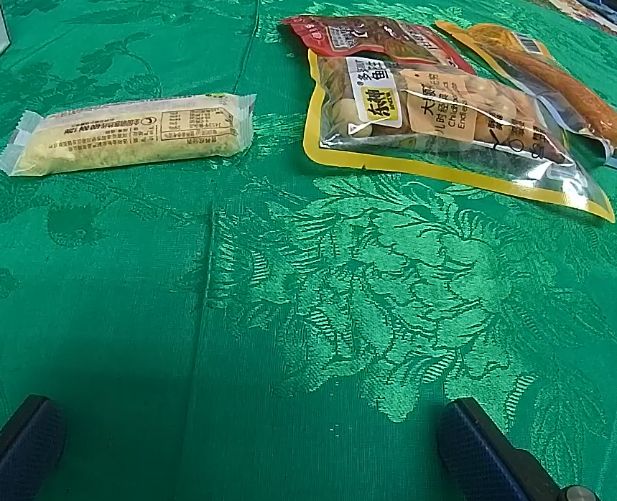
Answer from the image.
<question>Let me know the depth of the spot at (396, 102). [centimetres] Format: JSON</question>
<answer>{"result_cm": 16.9}</answer>
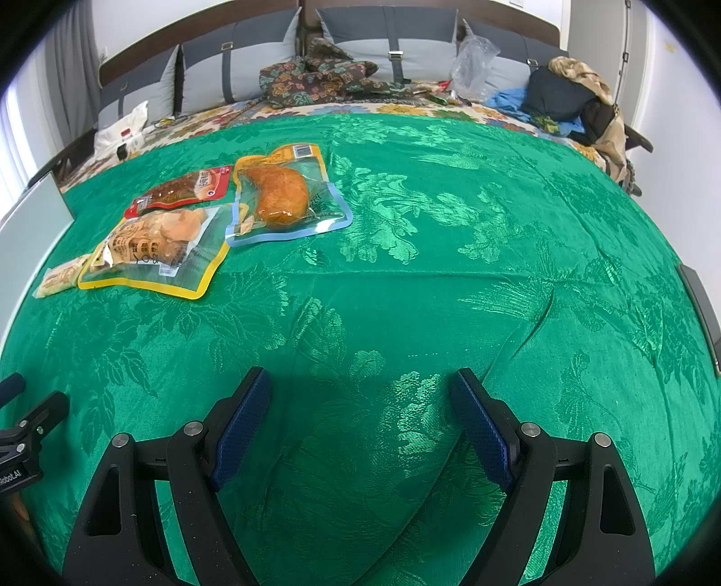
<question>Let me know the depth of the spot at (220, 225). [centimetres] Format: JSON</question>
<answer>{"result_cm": 17.8}</answer>
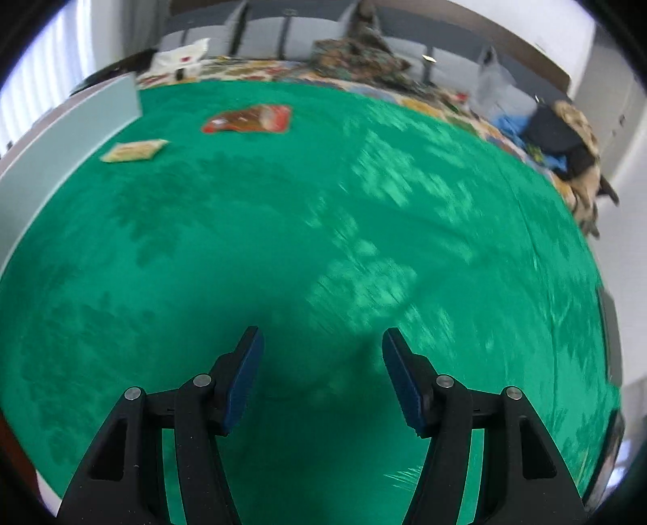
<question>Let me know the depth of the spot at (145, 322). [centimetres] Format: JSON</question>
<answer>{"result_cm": 14.3}</answer>
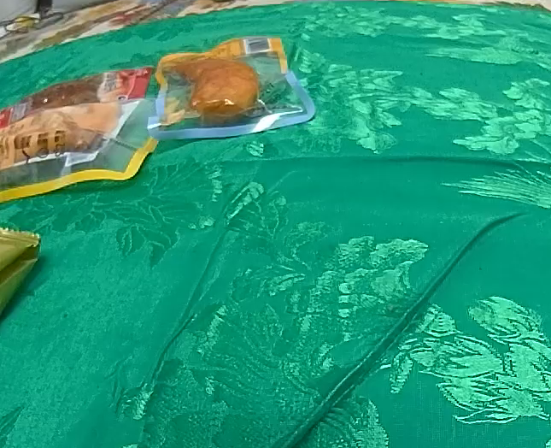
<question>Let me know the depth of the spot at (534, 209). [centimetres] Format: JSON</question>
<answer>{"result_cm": 19.2}</answer>
